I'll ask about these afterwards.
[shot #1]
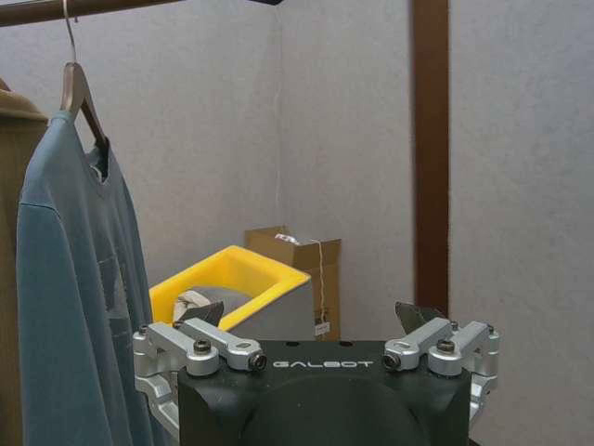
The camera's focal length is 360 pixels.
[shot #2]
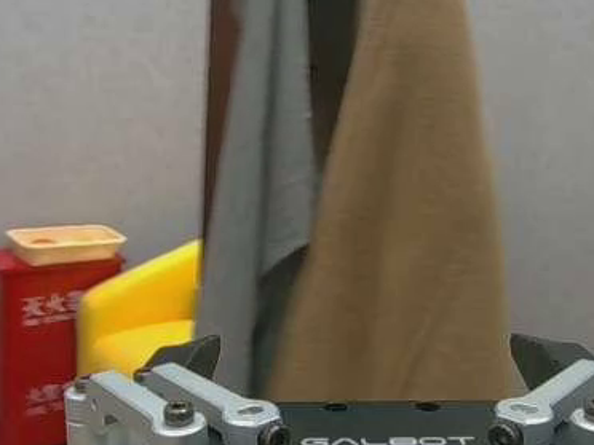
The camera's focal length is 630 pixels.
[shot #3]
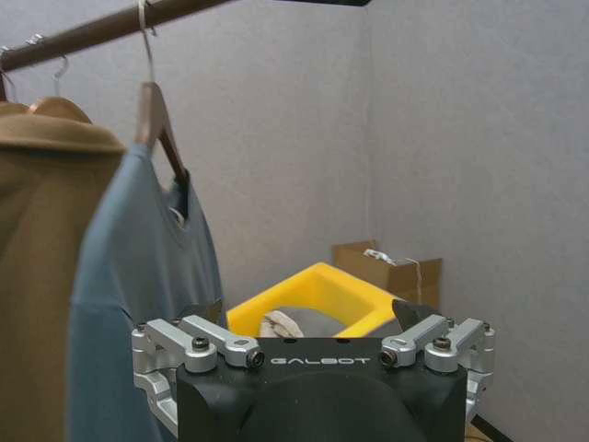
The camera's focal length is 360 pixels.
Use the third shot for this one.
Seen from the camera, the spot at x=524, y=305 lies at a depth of 4.4 ft.
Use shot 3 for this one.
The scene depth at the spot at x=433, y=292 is 5.7 ft.
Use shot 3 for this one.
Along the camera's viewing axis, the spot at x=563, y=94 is 3.7 ft out.
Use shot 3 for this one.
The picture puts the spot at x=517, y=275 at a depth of 4.4 ft.
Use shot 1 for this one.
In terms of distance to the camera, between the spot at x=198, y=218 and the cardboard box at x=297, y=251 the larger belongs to the spot at x=198, y=218.
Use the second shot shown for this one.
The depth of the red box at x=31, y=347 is 5.9 ft.
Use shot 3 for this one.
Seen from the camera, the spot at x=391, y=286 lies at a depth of 5.5 ft.
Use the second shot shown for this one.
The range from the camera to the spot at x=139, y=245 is 6.8 ft.
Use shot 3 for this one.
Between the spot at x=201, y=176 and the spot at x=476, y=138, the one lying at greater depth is the spot at x=201, y=176.
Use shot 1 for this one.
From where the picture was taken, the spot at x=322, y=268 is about 6.4 ft away.
